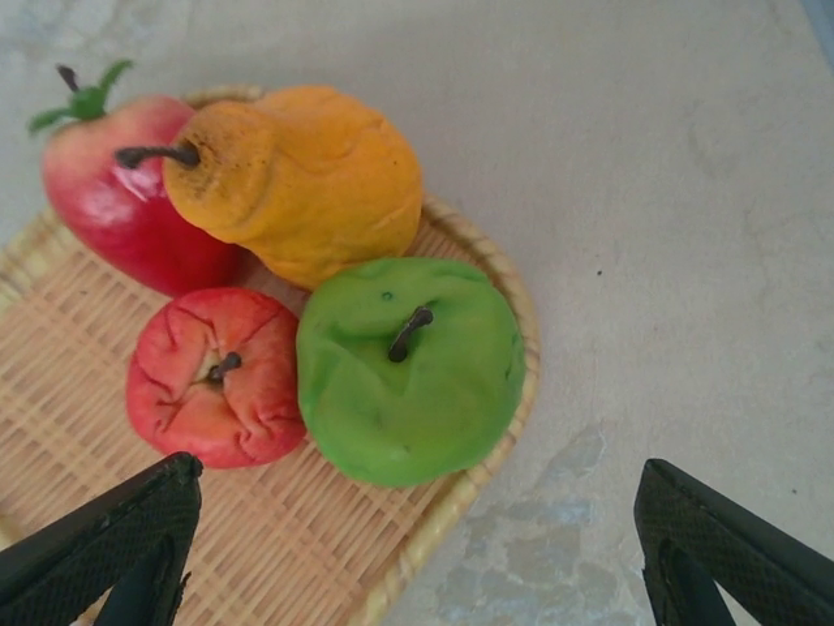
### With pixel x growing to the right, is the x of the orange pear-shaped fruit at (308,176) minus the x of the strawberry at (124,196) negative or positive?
positive

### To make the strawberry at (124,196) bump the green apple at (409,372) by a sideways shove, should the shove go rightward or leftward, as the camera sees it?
rightward

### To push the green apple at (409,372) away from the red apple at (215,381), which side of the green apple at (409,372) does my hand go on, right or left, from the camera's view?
left

